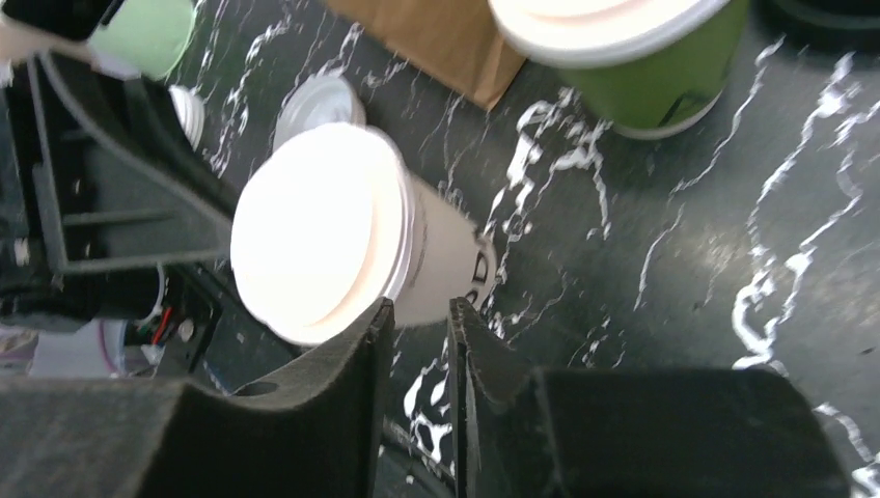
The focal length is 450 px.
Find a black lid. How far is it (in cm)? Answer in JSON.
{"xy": [835, 25], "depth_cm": 18.2}
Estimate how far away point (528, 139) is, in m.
0.26
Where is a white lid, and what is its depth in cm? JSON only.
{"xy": [328, 182], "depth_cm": 17.1}
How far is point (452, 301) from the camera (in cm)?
15.7
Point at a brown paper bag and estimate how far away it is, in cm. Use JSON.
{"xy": [441, 33], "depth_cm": 22.6}
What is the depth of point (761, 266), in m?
0.19
